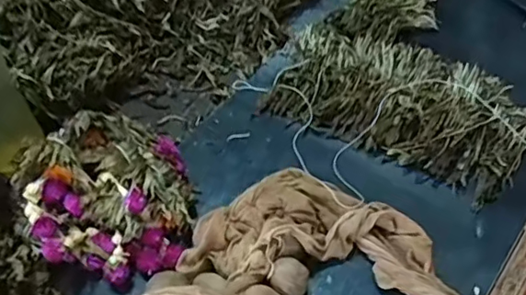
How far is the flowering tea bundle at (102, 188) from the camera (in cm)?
46.8
